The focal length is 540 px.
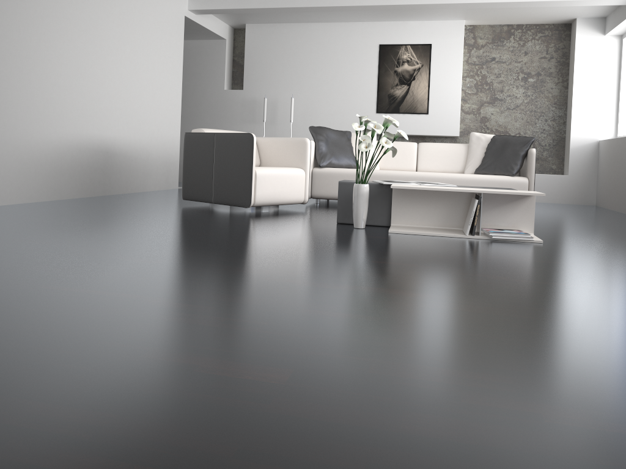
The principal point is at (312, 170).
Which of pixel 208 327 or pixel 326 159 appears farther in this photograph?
pixel 326 159

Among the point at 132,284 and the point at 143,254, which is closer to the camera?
the point at 132,284

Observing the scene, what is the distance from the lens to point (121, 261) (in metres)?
2.30

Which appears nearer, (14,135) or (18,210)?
(18,210)

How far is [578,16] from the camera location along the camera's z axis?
714 cm

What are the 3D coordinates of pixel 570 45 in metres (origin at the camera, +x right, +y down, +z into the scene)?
(3.58, -1.73, 7.49)

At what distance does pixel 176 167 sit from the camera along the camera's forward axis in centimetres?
699

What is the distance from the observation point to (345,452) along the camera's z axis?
878 mm

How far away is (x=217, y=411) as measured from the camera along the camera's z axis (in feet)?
3.28

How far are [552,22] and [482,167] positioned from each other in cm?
323

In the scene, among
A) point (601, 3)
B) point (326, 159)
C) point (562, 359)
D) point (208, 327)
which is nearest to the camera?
point (562, 359)

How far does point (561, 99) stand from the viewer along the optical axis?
296 inches

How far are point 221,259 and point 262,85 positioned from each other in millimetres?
6074

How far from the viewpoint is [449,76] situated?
761 centimetres

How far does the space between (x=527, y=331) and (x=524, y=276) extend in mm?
840

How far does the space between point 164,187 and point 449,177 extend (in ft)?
11.5

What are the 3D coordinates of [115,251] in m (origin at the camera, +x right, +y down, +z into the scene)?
(-0.92, 0.38, 2.52)

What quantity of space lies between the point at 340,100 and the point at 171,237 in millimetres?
5294

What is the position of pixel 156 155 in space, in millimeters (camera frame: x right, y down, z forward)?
(-1888, -176, 6482)

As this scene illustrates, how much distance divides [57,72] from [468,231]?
374 centimetres

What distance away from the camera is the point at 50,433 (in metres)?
0.90

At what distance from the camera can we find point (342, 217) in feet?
13.0

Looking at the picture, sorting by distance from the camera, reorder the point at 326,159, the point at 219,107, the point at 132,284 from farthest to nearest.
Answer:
the point at 219,107 > the point at 326,159 > the point at 132,284
